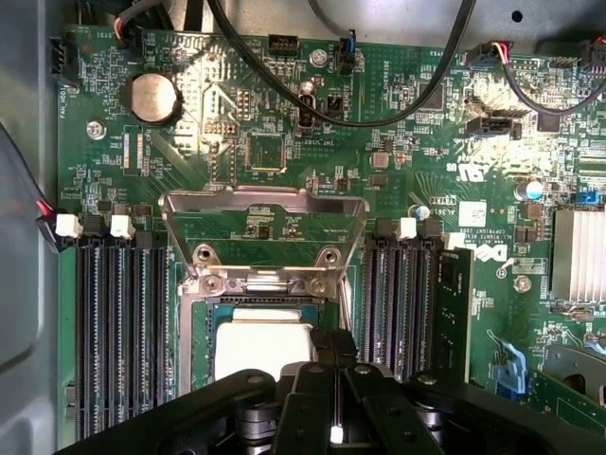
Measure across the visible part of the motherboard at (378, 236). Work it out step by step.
Actual size: about 20.9 cm
Opposite edges: (89, 236), (556, 236)
Size in the image = 556 - 89 = 467 px
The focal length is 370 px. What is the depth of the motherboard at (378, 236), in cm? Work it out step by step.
Depth = focal length * actual size / size in the image = 370 * 20.9 / 467 = 16.6 cm
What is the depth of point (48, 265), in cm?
15.5
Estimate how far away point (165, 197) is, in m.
0.16
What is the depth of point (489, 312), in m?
0.18
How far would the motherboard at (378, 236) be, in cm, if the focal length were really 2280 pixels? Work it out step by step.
Depth = focal length * actual size / size in the image = 2280 * 20.9 / 467 = 102.0 cm
